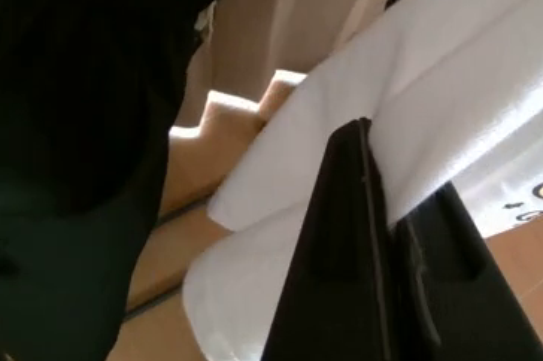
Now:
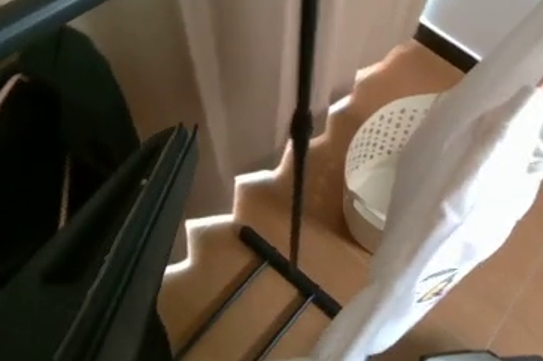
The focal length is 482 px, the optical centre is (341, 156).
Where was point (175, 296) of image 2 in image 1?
[176, 160]
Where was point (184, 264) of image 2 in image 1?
[193, 132]
